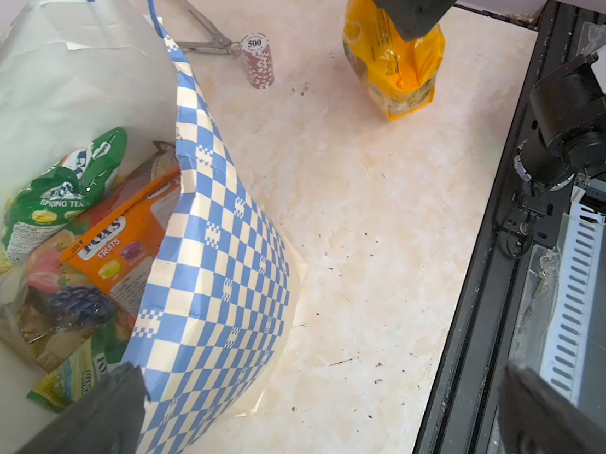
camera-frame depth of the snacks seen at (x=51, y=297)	32.8 centimetres
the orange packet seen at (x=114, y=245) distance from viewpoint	30.7 centimetres
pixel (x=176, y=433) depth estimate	21.7 centimetres
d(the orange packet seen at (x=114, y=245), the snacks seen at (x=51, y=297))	7.7 centimetres
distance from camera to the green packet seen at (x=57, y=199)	33.3 centimetres
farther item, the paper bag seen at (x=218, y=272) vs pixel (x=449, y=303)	Pixel (x=449, y=303)
